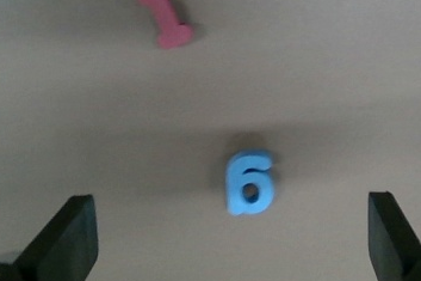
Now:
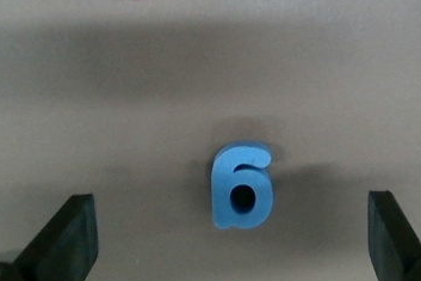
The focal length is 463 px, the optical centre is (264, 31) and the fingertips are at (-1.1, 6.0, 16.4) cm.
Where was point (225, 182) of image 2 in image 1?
[236, 182]
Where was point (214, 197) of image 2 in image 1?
[227, 193]
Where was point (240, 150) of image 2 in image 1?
[247, 158]
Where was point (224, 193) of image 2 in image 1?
[236, 189]
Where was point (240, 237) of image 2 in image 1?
[249, 219]
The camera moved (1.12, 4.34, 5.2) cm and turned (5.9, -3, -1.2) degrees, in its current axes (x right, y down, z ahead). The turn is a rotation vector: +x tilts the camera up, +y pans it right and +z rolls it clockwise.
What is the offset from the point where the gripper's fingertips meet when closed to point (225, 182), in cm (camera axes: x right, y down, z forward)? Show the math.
Same point in image 1: (236, 182)
Lens distortion: small
Corrected for the turn = (236, 182) rotated by (-5.9, 3, 1.2) degrees = (256, 236)
Disparity in y = 236 − 182 = 54 px
Pixels from centre = 236 − 31 = 205 px
Depth = (focal length × move down − pixels from centre × move ahead) / disparity = (463 × 4.34 − 205 × 5.2) / 54 = (2009.42 − 1066) / 54 = 943.42 / 54 = 17.5 cm
Right of the camera = (x − centre x) × depth / focal length = (225 − 264) × 17.5 / 463 = -1.5 cm
Down from the camera = (y − centre y) × depth / focal length = (182 − 31) × 17.5 / 463 = 5.7 cm
From the fingertips = (right, down, depth) − fingertips = (-1.5, 5.7, 17.5) − (-1.1, 6.0, 16.4) = (-0.4, -0.3, 1.1) cm
Between the fingers? maybe
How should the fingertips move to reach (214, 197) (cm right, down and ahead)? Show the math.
Same point in image 1: (227, 193)
Lens distortion: small
Corrected for the turn = (227, 193) rotated by (-5.9, 3, 1.2) degrees = (246, 248)
Disparity in y = 248 − 197 = 51 px
Pixels from centre = 248 − 31 = 217 px
Depth = (focal length × move down − pixels from centre × move ahead) / disparity = (463 × 4.34 − 217 × 5.2) / 51 = (2009.42 − 1128.4) / 51 = 881.02 / 51 = 17.3 cm
Right of the camera = (x − centre x) × depth / focal length = (214 − 264) × 17.3 / 463 = -1.9 cm
Down from the camera = (y − centre y) × depth / focal length = (197 − 31) × 17.3 / 463 = 6.2 cm
From the fingertips = (right, down, depth) − fingertips = (-1.9, 6.2, 17.3) − (-1.1, 6.0, 16.4) = (-0.8, 0.2, 0.9) cm
Between the fingers? maybe
